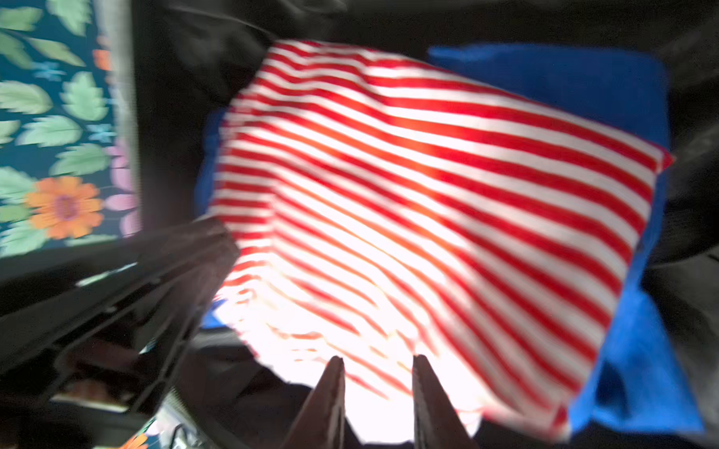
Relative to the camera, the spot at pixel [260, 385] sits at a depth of 22 cm.
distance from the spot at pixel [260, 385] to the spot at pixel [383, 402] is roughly 12 cm
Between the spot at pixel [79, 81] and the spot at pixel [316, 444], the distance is 73 cm.
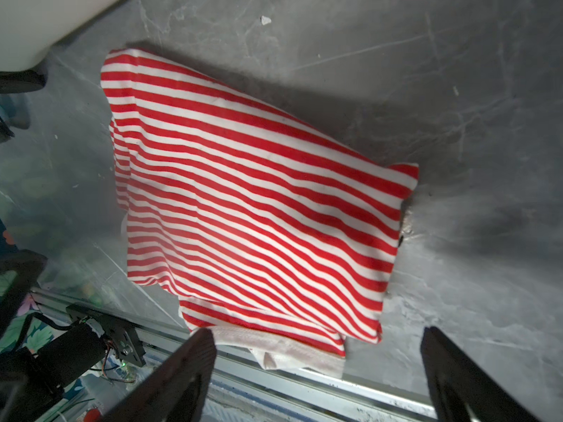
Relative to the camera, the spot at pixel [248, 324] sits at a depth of 21 cm.
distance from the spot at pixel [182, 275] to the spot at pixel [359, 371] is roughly 16 cm
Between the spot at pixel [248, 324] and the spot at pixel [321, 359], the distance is 6 cm.
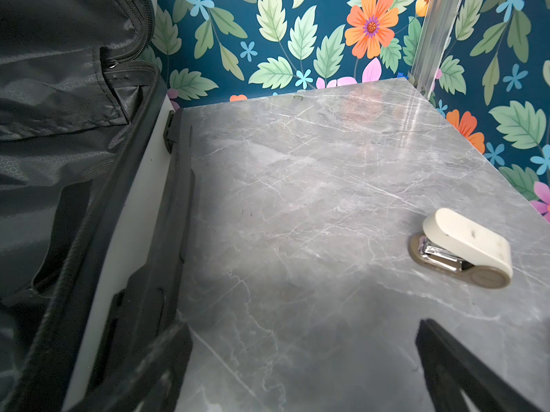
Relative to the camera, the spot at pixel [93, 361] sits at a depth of 10 cm.
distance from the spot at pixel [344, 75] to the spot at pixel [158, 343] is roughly 44 cm
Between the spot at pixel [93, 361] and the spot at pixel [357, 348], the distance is 14 cm.
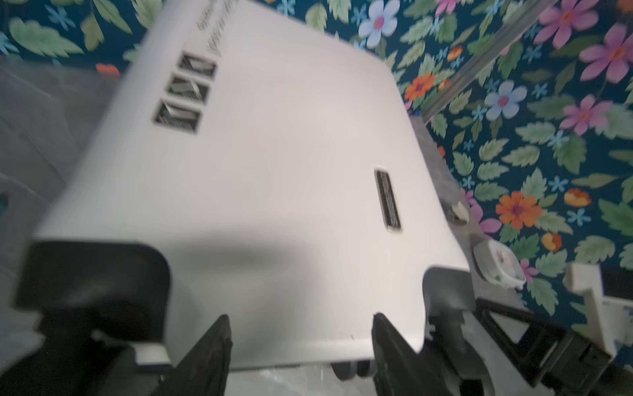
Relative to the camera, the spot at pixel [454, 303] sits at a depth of 17 cm.
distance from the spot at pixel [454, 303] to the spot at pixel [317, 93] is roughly 21 cm
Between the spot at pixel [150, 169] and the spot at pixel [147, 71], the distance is 8 cm.
